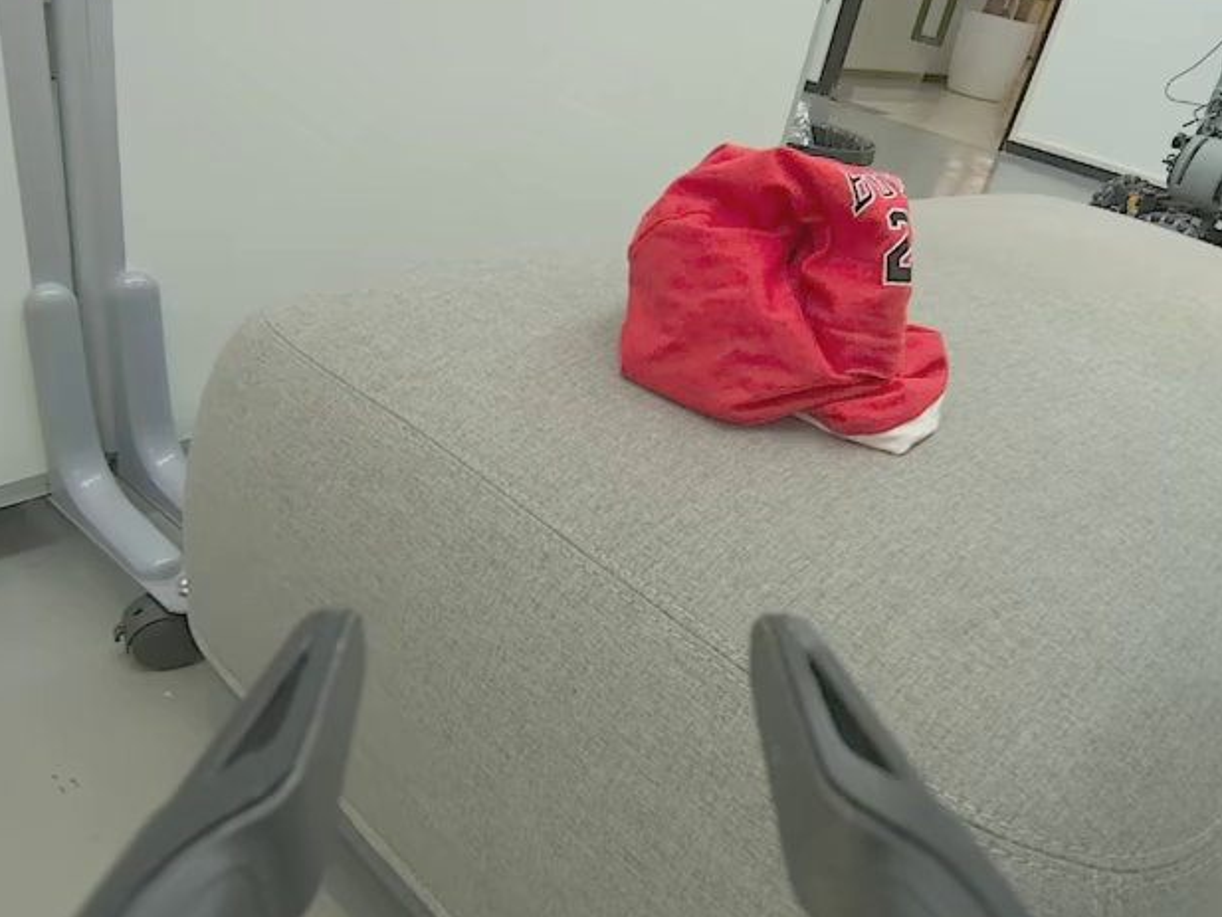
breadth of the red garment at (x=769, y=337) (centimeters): 12
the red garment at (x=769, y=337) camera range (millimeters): 398
